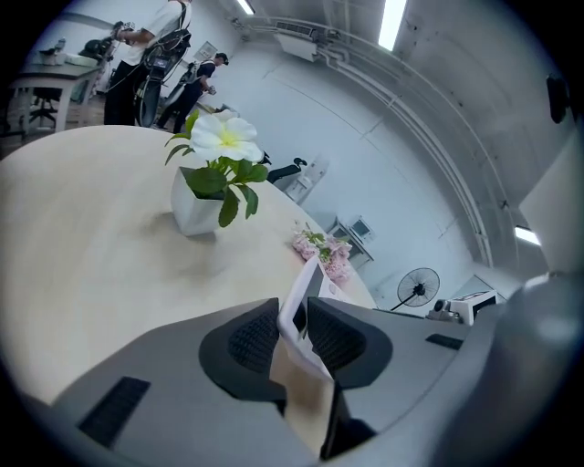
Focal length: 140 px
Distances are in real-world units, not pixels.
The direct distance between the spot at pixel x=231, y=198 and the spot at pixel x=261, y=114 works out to 340.6 centimetres.
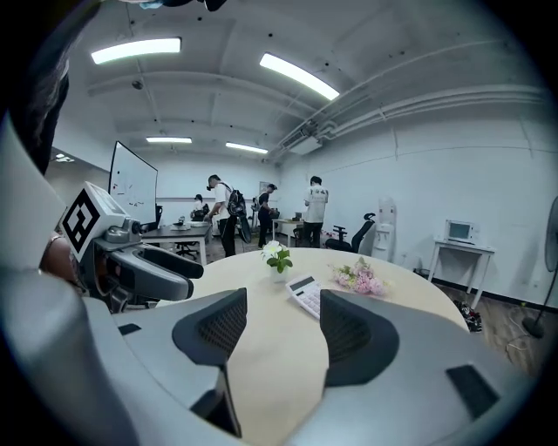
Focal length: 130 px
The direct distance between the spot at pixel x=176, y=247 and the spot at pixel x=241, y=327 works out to 324.2 centimetres.
